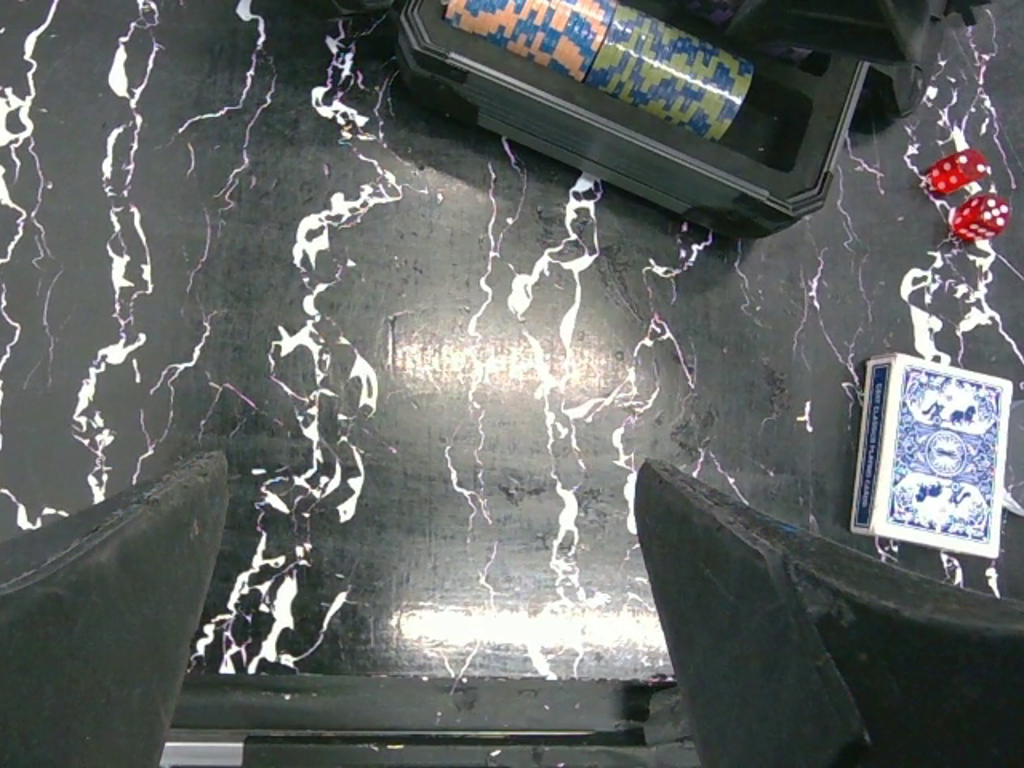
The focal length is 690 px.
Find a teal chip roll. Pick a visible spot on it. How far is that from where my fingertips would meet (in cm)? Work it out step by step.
Where the fingertips would meet: at (427, 473), depth ≈ 14.9 cm
Teal chip roll: at (669, 72), depth ≈ 29.4 cm
Forward = object depth − fingertip depth = 29.4 − 14.9 = 14.5 cm
Right of the fingertips ≈ 10.1 cm
Down from the fingertips ≈ -15.4 cm
Straight-line distance = √(forward² + right² + down²) = √(14.5² + 10.1² + (-15.4)²) = 23.4 cm
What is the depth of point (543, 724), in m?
0.33
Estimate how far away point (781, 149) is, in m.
0.33
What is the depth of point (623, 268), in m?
0.35
